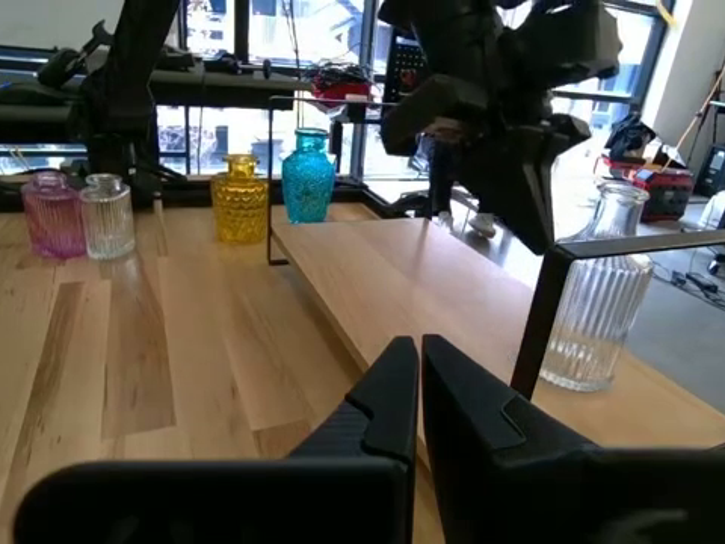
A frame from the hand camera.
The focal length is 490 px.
### For this image, determine the depth of point 242,79.
109.5 centimetres

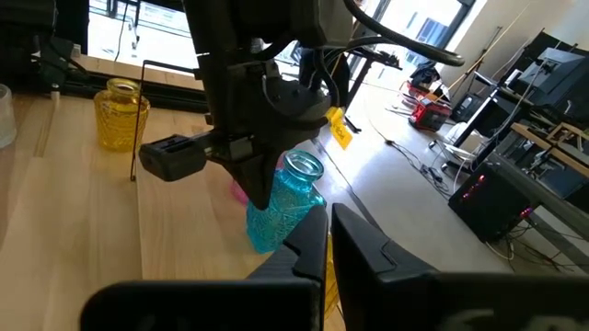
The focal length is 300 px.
### For this image, determine the depth of point 213,78.
24.1 centimetres

